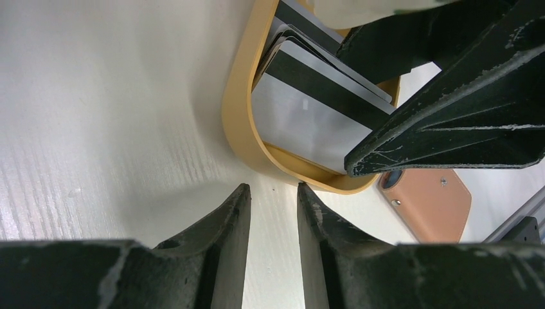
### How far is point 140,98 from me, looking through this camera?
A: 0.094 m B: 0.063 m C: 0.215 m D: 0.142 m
D

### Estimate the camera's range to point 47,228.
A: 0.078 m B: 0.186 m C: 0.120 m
C

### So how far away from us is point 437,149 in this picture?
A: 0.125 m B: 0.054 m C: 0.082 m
A

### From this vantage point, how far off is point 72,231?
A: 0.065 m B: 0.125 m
B

